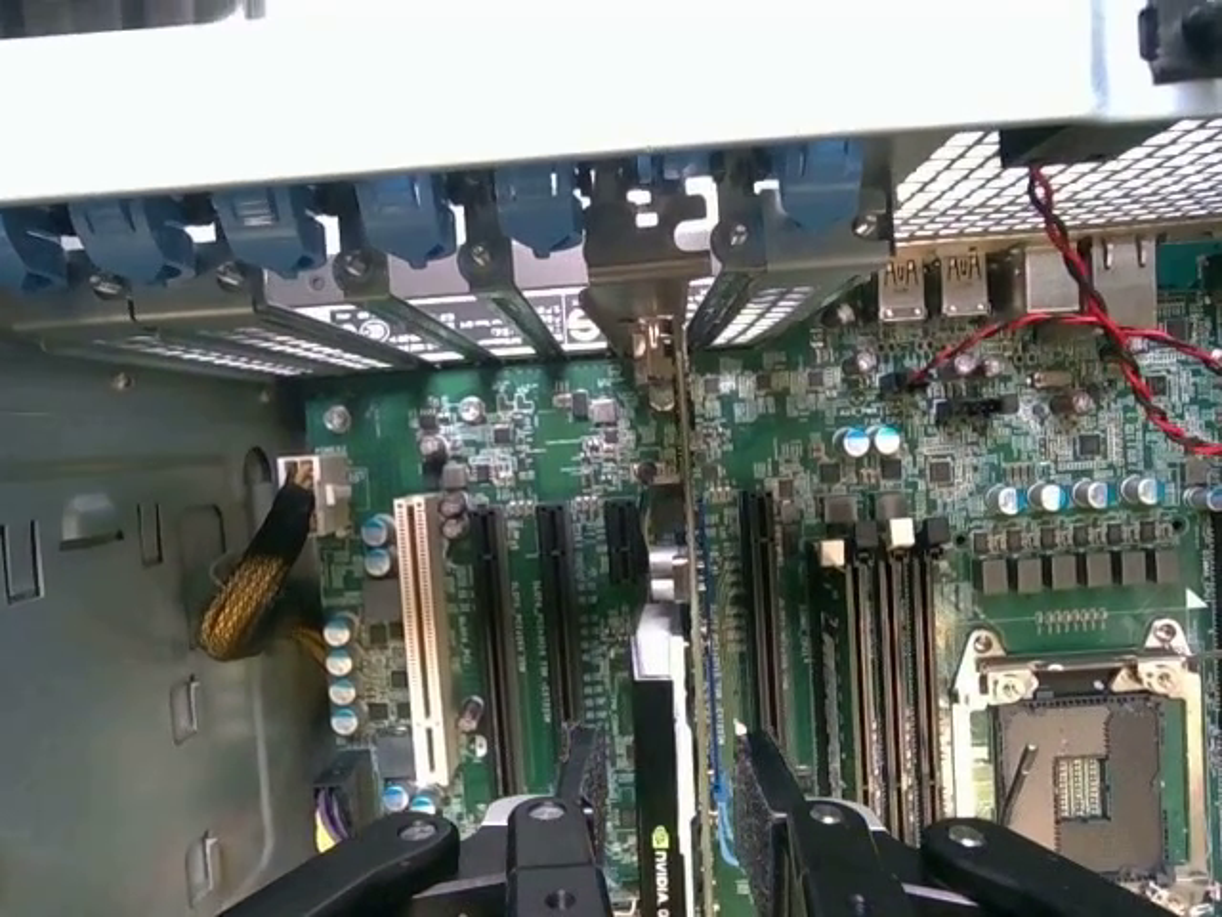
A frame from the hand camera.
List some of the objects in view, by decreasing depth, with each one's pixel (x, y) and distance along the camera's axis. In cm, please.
- green computer motherboard: [986, 589]; 22.4 cm
- blue plastic clip: [277, 230]; 10.8 cm
- blue plastic clip: [409, 218]; 10.7 cm
- blue plastic clip: [140, 241]; 10.7 cm
- blue plastic clip: [539, 209]; 10.7 cm
- blue plastic clip: [820, 182]; 10.5 cm

